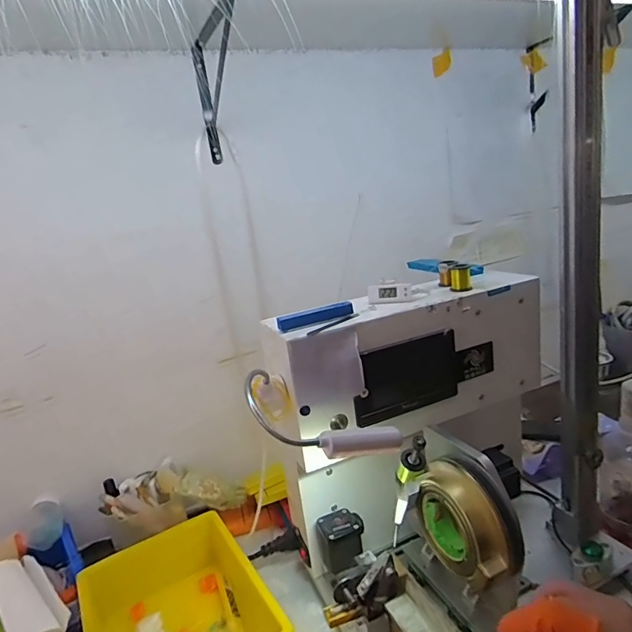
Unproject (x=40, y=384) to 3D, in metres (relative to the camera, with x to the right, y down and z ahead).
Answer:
(-0.415, 0.104, 0.684)

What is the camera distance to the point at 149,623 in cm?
52.3

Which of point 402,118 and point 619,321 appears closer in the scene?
point 402,118

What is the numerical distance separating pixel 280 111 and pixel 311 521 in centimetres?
62.6

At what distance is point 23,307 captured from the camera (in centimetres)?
66.9

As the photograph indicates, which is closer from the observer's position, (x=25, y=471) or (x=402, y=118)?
(x=25, y=471)

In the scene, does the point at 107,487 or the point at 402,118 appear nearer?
the point at 107,487

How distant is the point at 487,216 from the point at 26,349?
81.7 cm

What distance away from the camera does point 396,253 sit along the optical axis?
85.6 cm

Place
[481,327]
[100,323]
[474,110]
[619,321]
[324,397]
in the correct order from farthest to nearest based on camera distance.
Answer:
[619,321] → [474,110] → [100,323] → [481,327] → [324,397]

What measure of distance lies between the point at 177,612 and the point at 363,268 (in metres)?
0.603

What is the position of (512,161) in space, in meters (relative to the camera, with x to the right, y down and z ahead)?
(0.384, -0.302, 0.886)

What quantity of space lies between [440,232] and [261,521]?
0.594 m

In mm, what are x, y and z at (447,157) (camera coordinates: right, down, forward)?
(242, -291, 832)

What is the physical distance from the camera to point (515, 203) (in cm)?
89.7

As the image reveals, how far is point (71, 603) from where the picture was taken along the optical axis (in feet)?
1.726

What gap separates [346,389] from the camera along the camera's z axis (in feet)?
1.605

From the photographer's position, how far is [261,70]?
716 mm

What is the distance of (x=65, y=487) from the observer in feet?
2.244

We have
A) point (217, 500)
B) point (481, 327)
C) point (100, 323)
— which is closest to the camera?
point (481, 327)

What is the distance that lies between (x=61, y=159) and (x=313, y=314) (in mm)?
458

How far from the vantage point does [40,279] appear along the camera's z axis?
680 mm

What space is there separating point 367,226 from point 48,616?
0.724 metres
